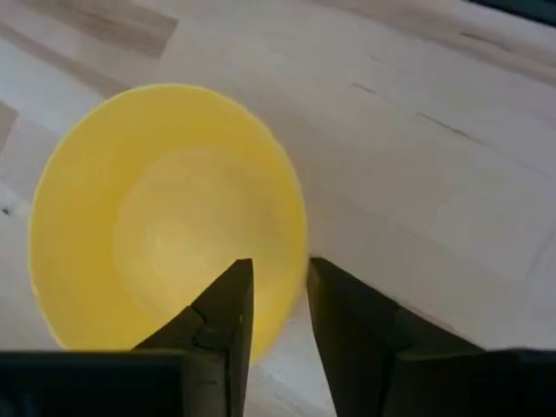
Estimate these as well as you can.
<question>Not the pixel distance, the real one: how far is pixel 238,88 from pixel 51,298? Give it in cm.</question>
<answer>13.1cm</answer>
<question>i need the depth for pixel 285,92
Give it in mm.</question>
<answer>184mm</answer>
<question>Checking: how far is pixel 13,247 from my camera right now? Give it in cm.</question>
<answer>21.3cm</answer>
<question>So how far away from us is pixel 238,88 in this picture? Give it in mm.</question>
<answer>190mm</answer>
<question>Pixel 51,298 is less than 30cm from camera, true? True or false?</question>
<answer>True</answer>
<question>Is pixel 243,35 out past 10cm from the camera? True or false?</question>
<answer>True</answer>
